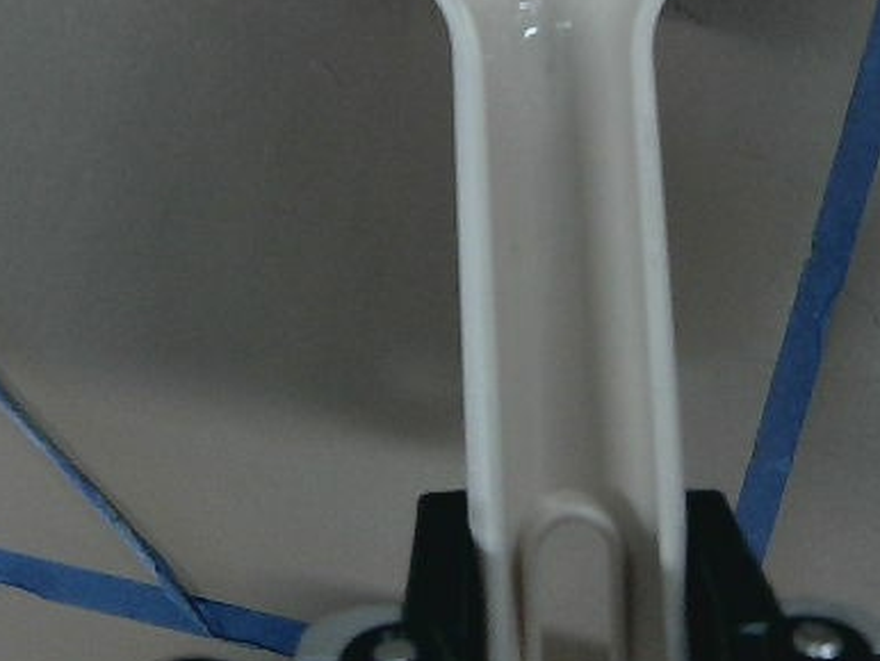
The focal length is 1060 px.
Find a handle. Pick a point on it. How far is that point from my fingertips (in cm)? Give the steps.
Where the fingertips would meet: pixel (571, 565), depth ≈ 16.0 cm
Handle: pixel (561, 215), depth ≈ 15.7 cm
Forward = object depth − fingertip depth = 15.7 − 16.0 = -0.3 cm
Right of the fingertips ≈ -0.2 cm
Down from the fingertips ≈ -5.3 cm
Total distance = √(forward² + right² + down²) = √((-0.3)² + (-0.2)² + (-5.3)²) = 5.3 cm
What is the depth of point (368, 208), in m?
0.247
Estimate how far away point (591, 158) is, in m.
0.157
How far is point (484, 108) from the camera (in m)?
0.155
